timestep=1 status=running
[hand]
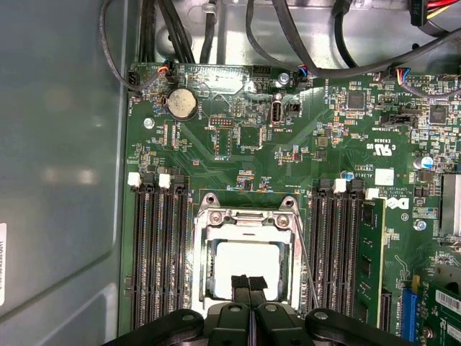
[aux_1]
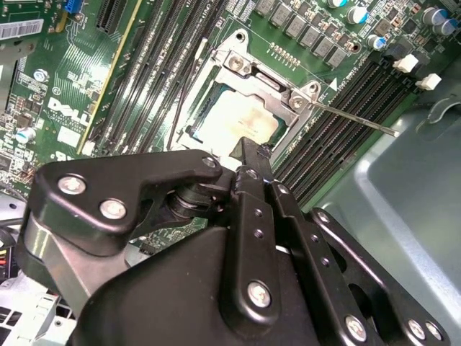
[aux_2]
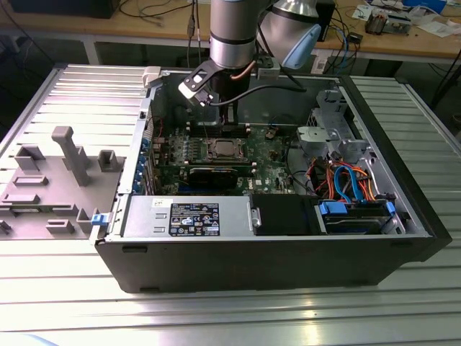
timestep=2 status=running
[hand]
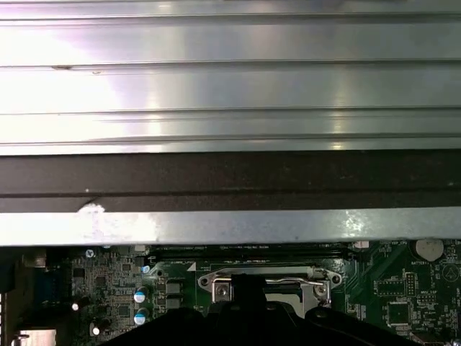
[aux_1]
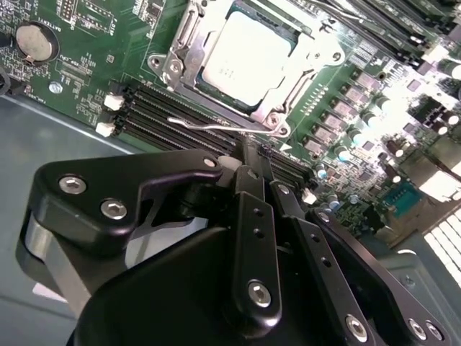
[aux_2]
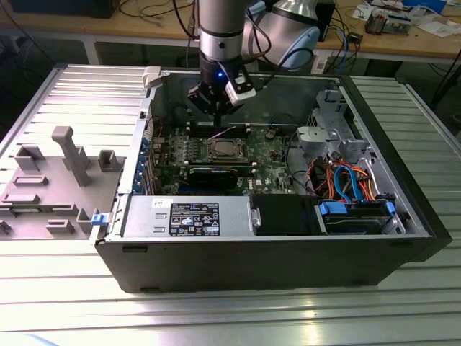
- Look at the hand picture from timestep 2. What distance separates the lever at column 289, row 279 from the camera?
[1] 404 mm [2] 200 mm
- 2
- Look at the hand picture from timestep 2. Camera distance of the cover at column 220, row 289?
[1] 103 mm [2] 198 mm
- 2
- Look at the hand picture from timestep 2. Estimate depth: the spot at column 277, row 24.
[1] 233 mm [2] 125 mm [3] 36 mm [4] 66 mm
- 1
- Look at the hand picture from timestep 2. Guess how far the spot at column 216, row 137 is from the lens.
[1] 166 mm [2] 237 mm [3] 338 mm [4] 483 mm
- 2
